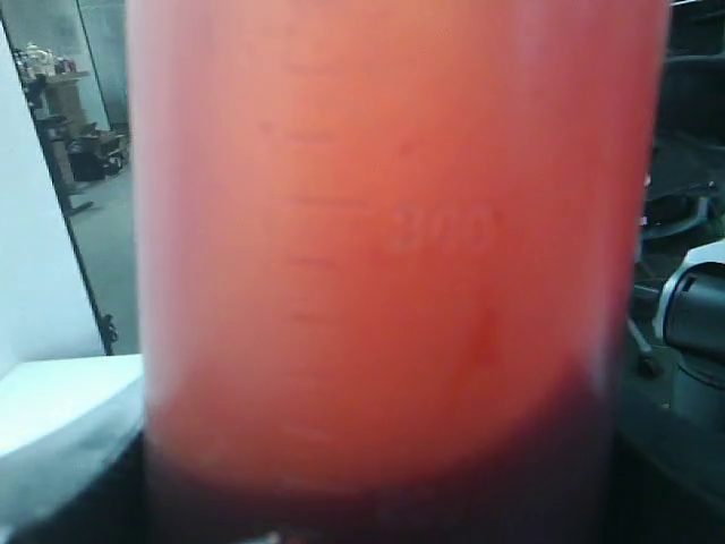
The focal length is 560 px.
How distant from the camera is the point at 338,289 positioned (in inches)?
2.53

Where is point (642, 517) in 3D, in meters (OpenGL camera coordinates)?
(0.038, -0.037, -0.077)

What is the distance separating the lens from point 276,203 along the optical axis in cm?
6.3

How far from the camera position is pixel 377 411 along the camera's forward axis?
6.7cm

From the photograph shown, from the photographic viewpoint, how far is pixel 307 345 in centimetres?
6.6

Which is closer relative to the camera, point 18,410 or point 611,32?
point 611,32

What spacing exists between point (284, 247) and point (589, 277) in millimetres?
39

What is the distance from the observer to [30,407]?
0.643m

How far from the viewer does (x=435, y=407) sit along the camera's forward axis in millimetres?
67

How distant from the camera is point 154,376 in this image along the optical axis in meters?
0.079

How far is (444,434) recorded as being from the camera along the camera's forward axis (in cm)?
6.8

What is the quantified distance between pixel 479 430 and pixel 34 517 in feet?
0.170

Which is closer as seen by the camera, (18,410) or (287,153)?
(287,153)

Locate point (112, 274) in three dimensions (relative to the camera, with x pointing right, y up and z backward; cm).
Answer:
(-120.0, -13.6, -272.1)

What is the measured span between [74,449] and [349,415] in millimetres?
40

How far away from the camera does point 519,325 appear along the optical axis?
68mm

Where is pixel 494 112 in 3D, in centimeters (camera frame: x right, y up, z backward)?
(1.5, 1.5, -6.1)

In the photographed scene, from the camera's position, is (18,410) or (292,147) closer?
(292,147)

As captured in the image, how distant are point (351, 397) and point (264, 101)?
36 mm

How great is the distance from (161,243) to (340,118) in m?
0.030
